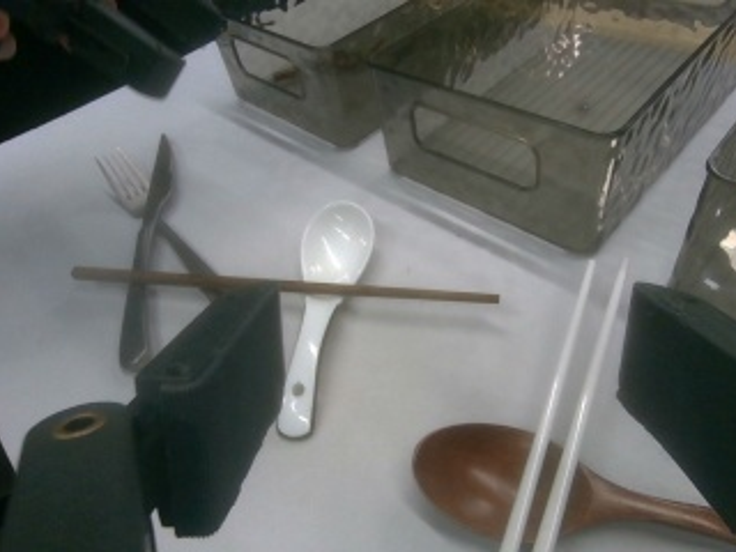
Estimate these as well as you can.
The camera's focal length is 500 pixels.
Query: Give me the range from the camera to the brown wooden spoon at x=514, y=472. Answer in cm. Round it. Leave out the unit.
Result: 18
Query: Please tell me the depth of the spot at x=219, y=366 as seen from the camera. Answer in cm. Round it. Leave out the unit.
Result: 7
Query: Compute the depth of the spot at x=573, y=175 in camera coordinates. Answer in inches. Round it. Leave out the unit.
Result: 9
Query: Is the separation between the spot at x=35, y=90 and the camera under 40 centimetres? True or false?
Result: False
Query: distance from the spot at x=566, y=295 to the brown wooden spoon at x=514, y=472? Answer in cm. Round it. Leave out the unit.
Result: 10
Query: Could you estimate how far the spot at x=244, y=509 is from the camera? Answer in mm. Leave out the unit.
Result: 209
